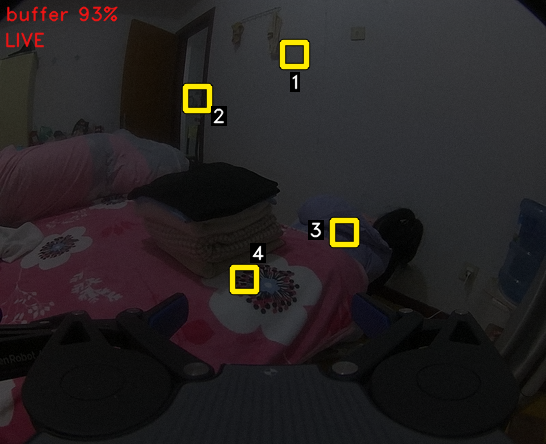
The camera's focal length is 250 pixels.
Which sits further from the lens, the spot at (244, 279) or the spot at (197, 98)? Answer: The spot at (197, 98).
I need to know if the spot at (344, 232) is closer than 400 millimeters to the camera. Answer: No.
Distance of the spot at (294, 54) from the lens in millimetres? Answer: 1287 millimeters.
